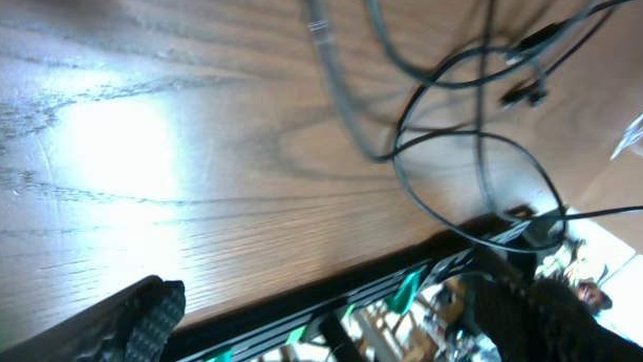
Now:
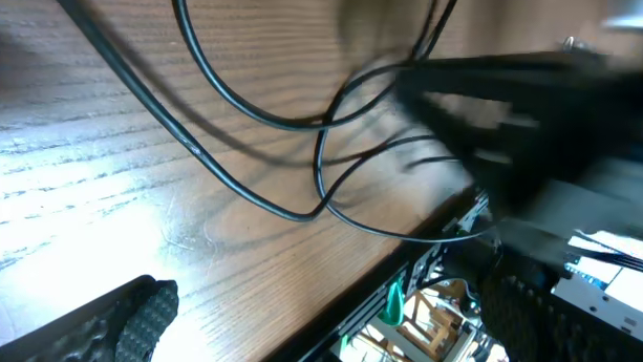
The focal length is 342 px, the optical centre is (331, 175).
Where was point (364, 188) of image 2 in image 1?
[423, 166]
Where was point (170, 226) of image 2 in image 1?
[257, 122]
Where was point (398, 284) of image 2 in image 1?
[415, 276]
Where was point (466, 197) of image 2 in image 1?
[502, 221]
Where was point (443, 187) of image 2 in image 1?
[490, 198]
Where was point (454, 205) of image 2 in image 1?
[489, 223]
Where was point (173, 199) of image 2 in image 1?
[270, 97]
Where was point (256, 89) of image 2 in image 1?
[380, 18]
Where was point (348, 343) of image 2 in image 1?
[351, 314]
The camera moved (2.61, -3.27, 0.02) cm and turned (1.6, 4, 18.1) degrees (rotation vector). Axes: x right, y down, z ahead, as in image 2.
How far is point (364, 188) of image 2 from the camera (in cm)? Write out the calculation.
Same point in image 1: (423, 166)
Lens distortion: small
With the camera's turn undone = (423, 166) rotated by (-1.6, -4, -18.1) degrees = (392, 152)
Parallax in y = 152 - 188 = -36 px
Pixels from centre = 152 - 175 = -23 px
Depth = (focal length * move down - pixels from centre * move ahead) / parallax = (342 * (-3.27) - (-23) * 0.02) / (-36) = (-1118.34 - (-0.46)) / (-36) = -1117.88 / (-36) = 31.1 cm
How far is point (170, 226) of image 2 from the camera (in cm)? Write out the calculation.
Same point in image 1: (257, 122)
Lens distortion: small
With the camera's turn undone = (257, 122) rotated by (-1.6, -4, -18.1) degrees = (221, 160)
Parallax in y = 160 - 226 = -66 px
Pixels from centre = 160 - 175 = -15 px
Depth = (focal length * move down - pixels from centre * move ahead) / parallax = (342 * (-3.27) - (-15) * 0.02) / (-66) = (-1118.34 - (-0.3)) / (-66) = -1118.04 / (-66) = 16.9 cm
